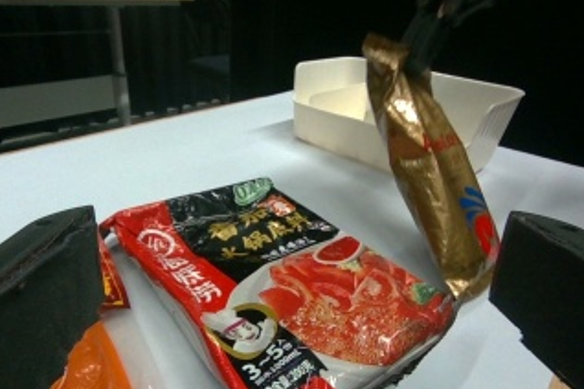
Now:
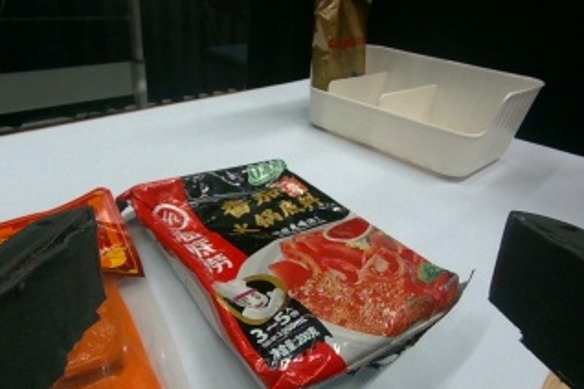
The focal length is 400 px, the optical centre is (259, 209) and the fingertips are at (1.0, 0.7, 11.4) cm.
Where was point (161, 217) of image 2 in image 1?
[146, 243]
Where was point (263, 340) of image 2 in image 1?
[256, 376]
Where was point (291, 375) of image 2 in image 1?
out of view
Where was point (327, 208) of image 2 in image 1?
[316, 227]
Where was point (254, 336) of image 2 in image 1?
[246, 373]
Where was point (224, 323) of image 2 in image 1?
[215, 359]
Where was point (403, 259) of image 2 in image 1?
[395, 280]
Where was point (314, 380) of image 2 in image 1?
out of view
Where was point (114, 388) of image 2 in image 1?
out of view
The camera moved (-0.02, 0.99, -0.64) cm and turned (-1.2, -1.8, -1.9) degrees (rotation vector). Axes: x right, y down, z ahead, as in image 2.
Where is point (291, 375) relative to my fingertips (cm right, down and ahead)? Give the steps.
Same point in image 1: out of view, so can't triangulate
Estimated depth ≈ 16.1 cm
Right of the camera = (x - centre x) × depth / focal length = (291 - 259) × 16.1 / 400 = 1.3 cm
Down from the camera = (y - centre y) × depth / focal length = (375 - 209) × 16.1 / 400 = 6.7 cm
From the fingertips = (right, down, depth) - fingertips = (1.3, 6.7, 16.1) - (1.0, 0.7, 11.4) = (0.3, 6.0, 4.7) cm
Between the fingers? no
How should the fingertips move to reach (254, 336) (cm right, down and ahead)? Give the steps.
Same point in image 1: (246, 373)
Lens distortion: small
Without the rotation = (246, 373) rotated by (1.2, 1.8, 1.9) degrees = (253, 363)
Shift in y = 363 - 336 = 27 px
Pixels from centre = 363 - 209 = 154 px
Depth = (focal length × move down - pixels from centre × move ahead) / shift = (400 × 0.99 - 154 × (-0.64)) / 27 = (396 - (-98.56)) / 27 = 494.56 / 27 = 18.3 cm
Right of the camera = (x - centre x) × depth / focal length = (254 - 259) × 18.3 / 400 = -0.2 cm
Down from the camera = (y - centre y) × depth / focal length = (336 - 209) × 18.3 / 400 = 5.8 cm
From the fingertips = (right, down, depth) - fingertips = (-0.2, 5.8, 18.3) - (1.0, 0.7, 11.4) = (-1.2, 5.1, 6.9) cm
Between the fingers? no
